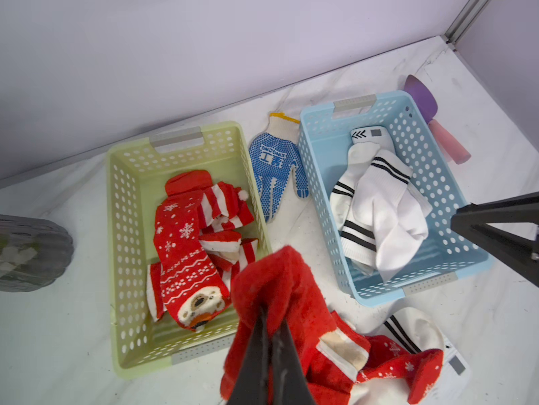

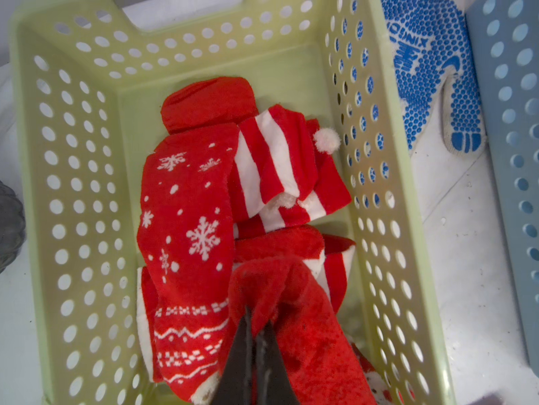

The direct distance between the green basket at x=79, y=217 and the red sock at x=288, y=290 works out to 15.2 cm.
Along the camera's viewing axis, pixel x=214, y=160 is 14.8 cm out.
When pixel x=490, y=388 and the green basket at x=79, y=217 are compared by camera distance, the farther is pixel x=490, y=388.
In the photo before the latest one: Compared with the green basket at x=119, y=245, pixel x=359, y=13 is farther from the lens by 11.8 cm.
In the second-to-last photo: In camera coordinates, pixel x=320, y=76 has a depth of 50.9 cm.
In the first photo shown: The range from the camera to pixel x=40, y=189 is 41.4 cm.
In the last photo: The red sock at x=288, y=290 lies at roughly 9.6 cm from the camera.
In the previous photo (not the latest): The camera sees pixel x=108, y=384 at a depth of 33.0 cm.
